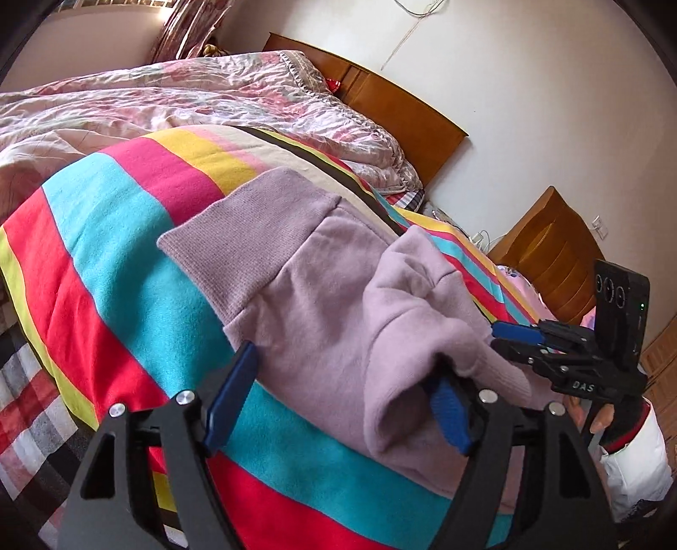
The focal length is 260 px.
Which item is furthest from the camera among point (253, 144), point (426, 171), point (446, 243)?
point (426, 171)

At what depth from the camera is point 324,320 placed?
136 millimetres

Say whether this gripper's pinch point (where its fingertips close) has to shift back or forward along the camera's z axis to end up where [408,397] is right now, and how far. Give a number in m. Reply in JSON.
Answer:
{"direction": "back", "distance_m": 0.030}

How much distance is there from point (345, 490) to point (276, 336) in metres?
0.084

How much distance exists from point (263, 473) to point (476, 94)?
174.7cm

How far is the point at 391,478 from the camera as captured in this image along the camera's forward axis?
0.338 feet

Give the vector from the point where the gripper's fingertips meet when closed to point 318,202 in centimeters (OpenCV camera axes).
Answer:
(-1.4, -9.2, 6.1)

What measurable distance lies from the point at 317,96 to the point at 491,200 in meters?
1.190

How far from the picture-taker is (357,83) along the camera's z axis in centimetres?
125.7

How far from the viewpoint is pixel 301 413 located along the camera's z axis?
111mm

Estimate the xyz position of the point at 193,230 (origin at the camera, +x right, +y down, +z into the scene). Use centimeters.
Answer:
(-7.8, -2.6, 12.5)

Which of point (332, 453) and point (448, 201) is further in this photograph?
point (448, 201)

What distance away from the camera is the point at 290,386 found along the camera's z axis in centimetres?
11.4

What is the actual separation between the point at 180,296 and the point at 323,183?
0.171m

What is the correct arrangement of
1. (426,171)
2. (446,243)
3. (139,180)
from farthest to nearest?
(426,171) > (446,243) > (139,180)

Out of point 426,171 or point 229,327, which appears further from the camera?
point 426,171

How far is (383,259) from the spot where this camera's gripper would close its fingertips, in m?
0.067

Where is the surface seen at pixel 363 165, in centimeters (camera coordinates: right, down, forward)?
(10.3, -44.3, 95.1)

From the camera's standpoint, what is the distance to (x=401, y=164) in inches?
50.30

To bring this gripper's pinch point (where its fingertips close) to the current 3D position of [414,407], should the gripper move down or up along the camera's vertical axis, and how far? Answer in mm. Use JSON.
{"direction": "down", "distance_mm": 23}

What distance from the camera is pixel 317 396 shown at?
115 mm

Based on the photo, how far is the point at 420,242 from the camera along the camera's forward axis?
0.623ft

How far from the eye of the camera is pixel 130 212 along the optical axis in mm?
113

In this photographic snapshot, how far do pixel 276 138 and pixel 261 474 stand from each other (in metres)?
0.335

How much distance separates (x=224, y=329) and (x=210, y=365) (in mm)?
18

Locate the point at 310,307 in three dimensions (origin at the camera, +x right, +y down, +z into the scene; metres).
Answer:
(-0.014, 0.015, 0.136)

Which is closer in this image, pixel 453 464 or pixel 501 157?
pixel 453 464
